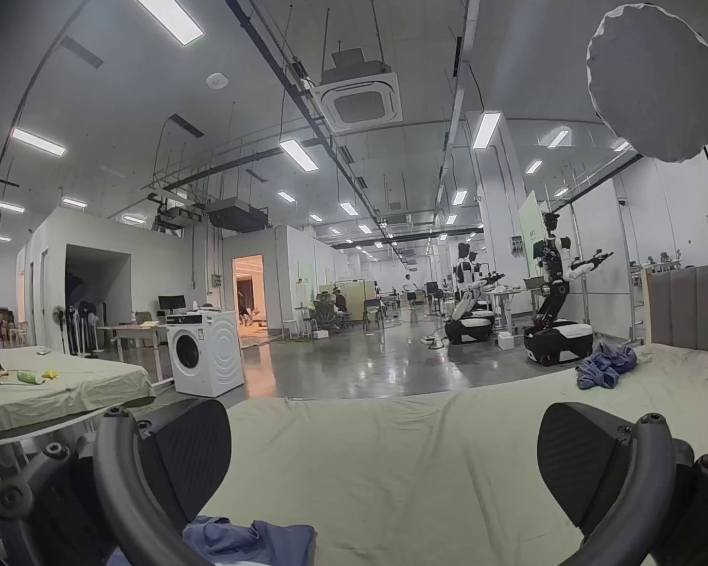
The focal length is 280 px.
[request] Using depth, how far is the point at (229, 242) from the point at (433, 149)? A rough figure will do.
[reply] 22 ft.
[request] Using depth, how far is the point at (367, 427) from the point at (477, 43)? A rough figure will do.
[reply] 19 ft.
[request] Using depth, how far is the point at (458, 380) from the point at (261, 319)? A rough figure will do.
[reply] 21 ft.
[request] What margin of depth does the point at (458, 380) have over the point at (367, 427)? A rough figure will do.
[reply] 5 ft.
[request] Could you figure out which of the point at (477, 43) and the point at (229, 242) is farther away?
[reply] The point at (229, 242).
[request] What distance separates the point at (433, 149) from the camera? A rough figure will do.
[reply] 24 ft.
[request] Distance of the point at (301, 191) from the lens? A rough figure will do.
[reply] 29 ft.
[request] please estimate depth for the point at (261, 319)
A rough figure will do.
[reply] 26 ft.
